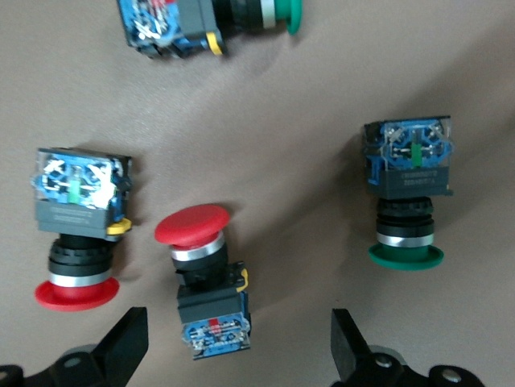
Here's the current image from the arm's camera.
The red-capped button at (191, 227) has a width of 3.8 cm.
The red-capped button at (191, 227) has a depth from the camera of 15.0 cm.
